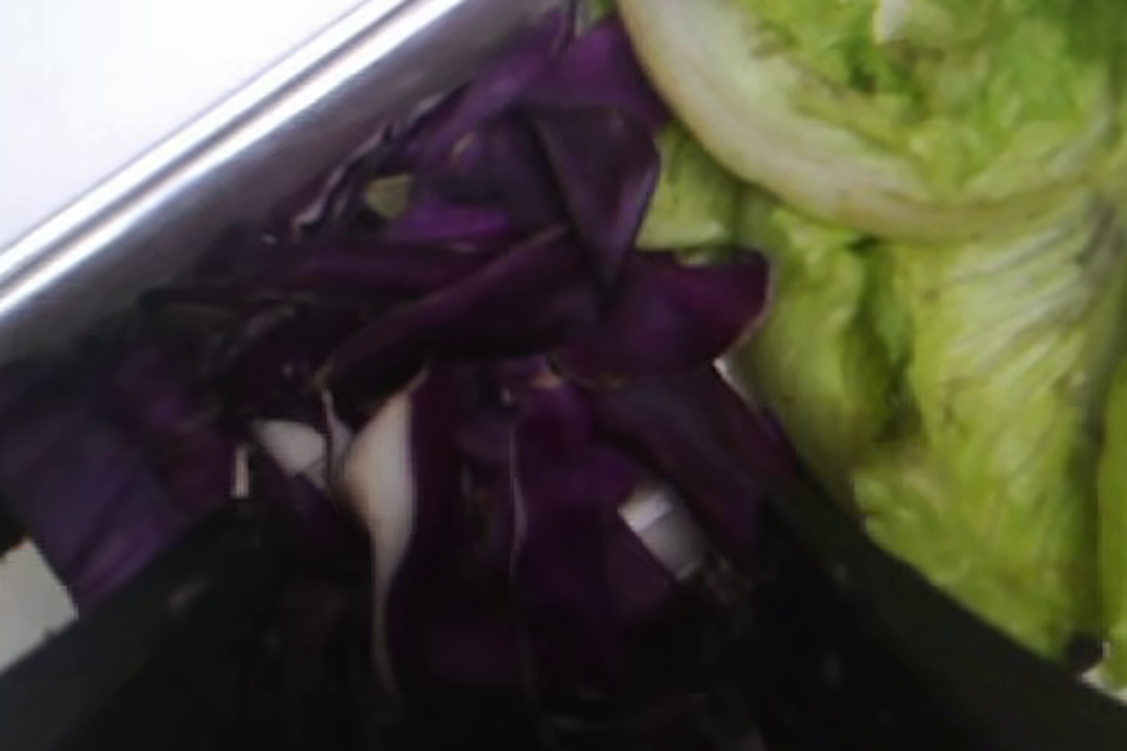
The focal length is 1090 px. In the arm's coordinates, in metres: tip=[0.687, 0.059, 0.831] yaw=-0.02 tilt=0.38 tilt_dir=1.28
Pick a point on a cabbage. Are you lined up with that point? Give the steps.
Cabbage: pixel (490, 441)
Spot straight below the gripper: (508, 547)
Gap right in the picture ~ -0.001 m
Gap up in the picture ~ 0.012 m
Picture right, in the arm's axes = (cos(yaw), sin(yaw)) = (cos(-0.02), sin(-0.02)) = (1.000, -0.020)
Picture up, in the arm's axes = (-sin(yaw), cos(yaw)) = (0.020, 1.000)
Move = gap right * picture right + gap up * picture up = -0.001 * (1.000, -0.020) + 0.012 * (0.020, 1.000) = (-0.001, 0.012) m
Goal = tip + move = (0.687, 0.059) + (-0.001, 0.012) = (0.686, 0.071) m
Distance to move = sqrt((-0.001)**2 + 0.012**2) = 0.012 m
Lined up (within 0.02 m)? 0.012 < 0.02, so yes
